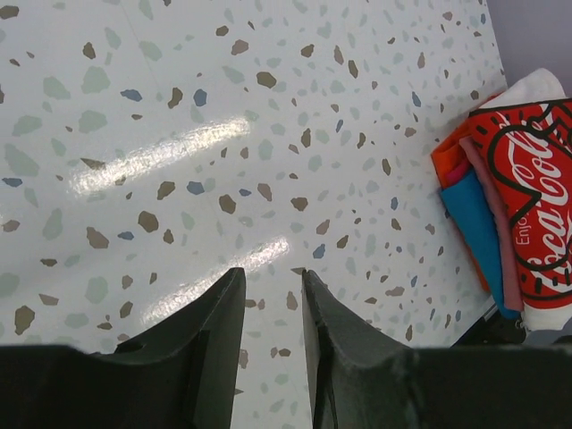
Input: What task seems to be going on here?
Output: Folding or stacking clothes
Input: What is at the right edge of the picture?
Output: It is a pile of folded fabric items that look like clothes.
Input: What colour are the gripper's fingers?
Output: Black
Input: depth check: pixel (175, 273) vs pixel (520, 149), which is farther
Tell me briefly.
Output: Pixel (520, 149) is further.
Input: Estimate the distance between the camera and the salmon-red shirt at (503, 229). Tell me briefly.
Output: 41.6 centimeters, roughly.
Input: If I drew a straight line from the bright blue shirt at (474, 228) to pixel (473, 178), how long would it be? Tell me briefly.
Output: roughly 6.2 centimeters
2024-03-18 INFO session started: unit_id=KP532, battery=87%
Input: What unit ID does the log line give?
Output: KP532
